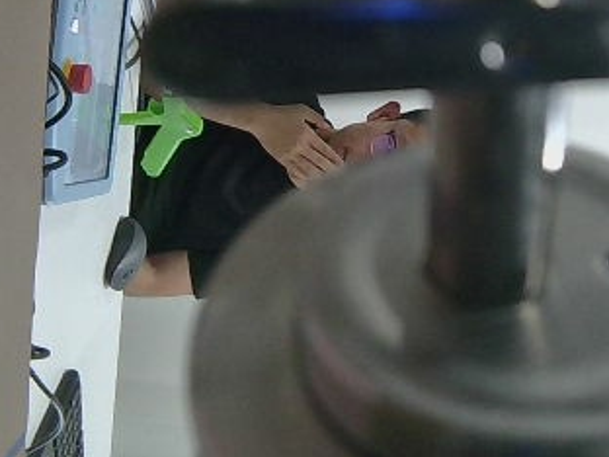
farther from camera (the surface at column 71, row 329 vs the surface at column 250, row 0)	The surface at column 71, row 329
farther one between the surface at column 332, row 332 and the surface at column 514, row 22	The surface at column 332, row 332
depth to the surface at column 524, row 395	116 millimeters
greater camera distance (the surface at column 96, row 247, the surface at column 420, row 34)	The surface at column 96, row 247
Distance (the surface at column 420, row 34, the surface at column 250, row 0)	19 millimeters
